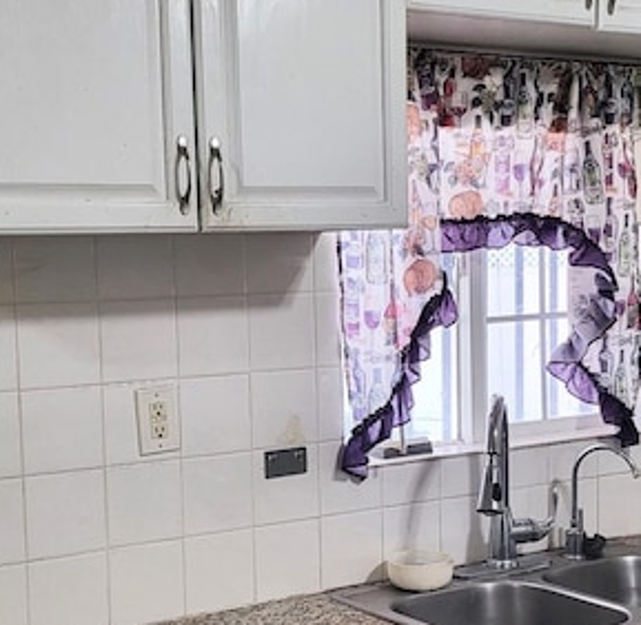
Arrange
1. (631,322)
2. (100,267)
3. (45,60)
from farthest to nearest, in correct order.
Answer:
(631,322) → (100,267) → (45,60)

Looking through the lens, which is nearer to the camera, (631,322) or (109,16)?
(109,16)

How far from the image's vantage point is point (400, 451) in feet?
8.84

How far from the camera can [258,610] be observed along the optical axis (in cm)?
248

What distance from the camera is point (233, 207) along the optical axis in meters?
2.15

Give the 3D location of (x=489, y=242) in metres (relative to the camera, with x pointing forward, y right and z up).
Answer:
(2.76, 0.35, 0.14)

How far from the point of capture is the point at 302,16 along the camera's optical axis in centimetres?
220

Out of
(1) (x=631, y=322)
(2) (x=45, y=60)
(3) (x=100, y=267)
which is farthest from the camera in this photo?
(1) (x=631, y=322)

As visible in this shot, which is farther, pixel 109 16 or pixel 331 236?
pixel 331 236

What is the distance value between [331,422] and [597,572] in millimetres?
683

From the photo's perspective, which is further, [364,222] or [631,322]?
[631,322]

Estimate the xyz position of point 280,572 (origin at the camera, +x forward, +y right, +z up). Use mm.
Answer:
(2538, -76, -497)

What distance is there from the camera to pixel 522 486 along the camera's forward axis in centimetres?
283

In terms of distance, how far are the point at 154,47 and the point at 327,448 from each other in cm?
87

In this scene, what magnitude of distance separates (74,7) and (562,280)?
1.34 m

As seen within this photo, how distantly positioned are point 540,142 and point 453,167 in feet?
0.74

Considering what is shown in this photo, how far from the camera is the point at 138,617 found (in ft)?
7.85

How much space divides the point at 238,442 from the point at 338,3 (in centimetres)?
81

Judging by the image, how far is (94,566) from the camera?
2.35 meters

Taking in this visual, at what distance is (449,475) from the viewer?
8.96 ft

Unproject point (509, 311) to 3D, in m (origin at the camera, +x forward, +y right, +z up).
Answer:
(2.88, 0.41, 0.00)

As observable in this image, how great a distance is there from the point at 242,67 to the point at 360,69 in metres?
0.21

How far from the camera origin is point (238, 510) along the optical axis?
2.49 m
